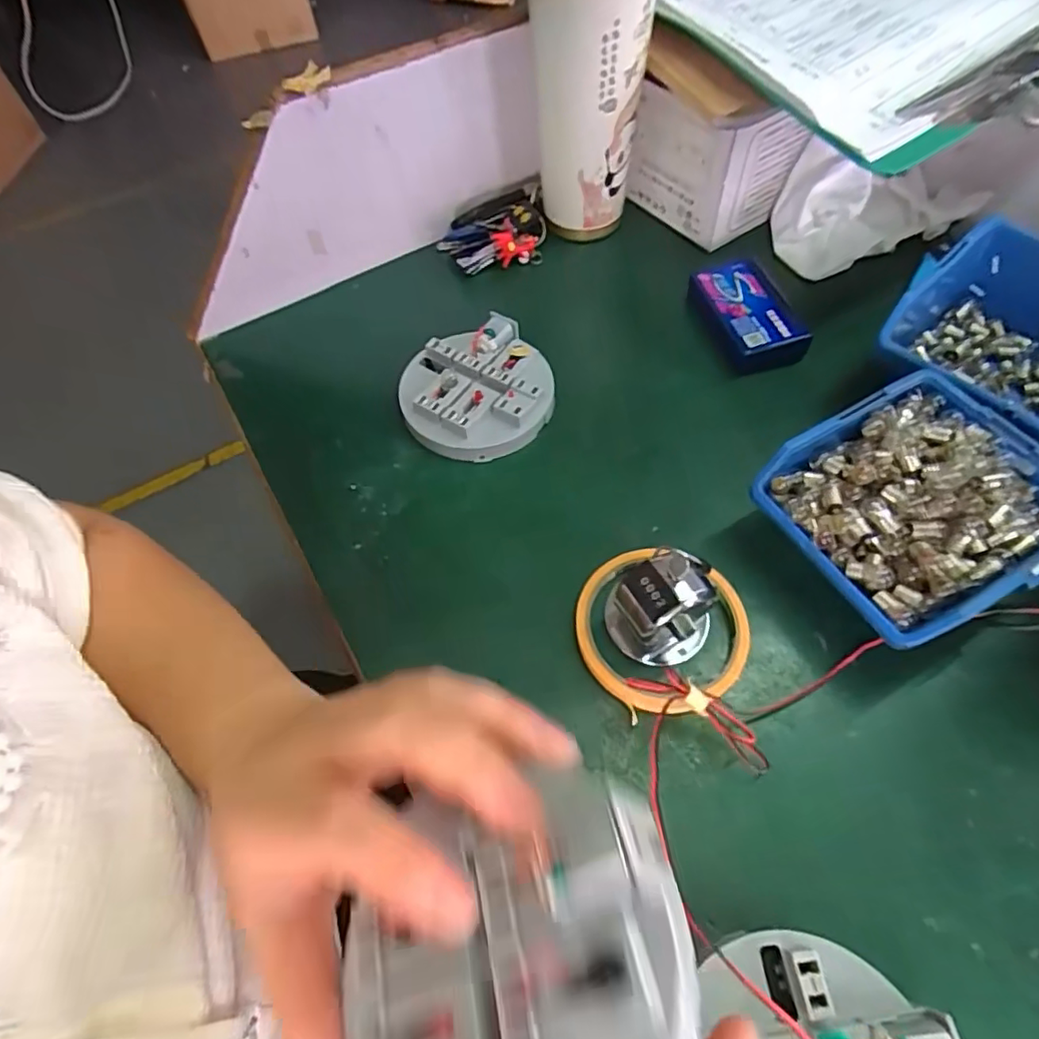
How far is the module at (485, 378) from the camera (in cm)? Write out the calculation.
Edges: (398, 387), (554, 387)
True size ~ 10.6 cm
Size in the image = 554 - 398 = 156 px
Focal length ~ 590 px
Distance from the camera = focal length * true size / size in the image = 590 * 10.6 / 156 = 40.1 cm
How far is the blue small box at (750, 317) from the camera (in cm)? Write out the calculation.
Edges: (714, 266), (782, 366)
True size ~ 8.7 cm
Size in the image = sqrt((782 - 714)**2 + (366 - 266)**2) = 121 px
Distance from the camera = focal length * true size / size in the image = 590 * 8.7 / 121 = 42.4 cm
